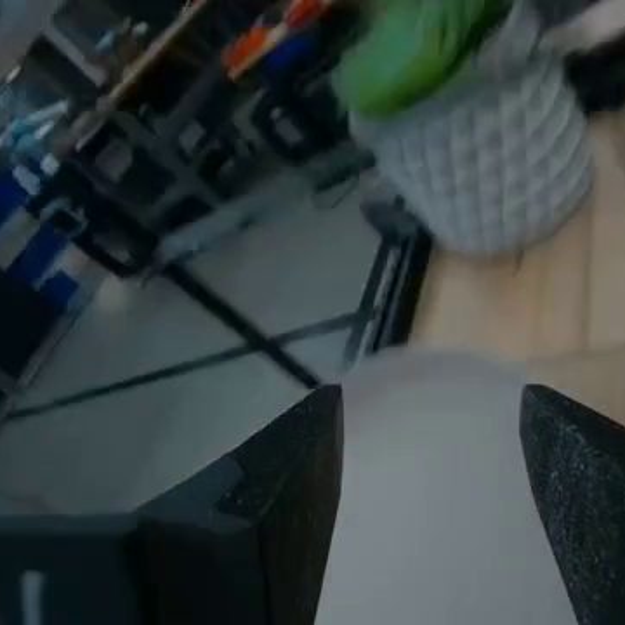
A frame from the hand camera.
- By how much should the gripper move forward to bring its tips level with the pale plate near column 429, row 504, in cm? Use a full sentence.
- Looking down the gripper's axis, the fingertips are behind the pale plate near column 429, row 504 by 10.1 cm.
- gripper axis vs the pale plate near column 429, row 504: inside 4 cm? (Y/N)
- N
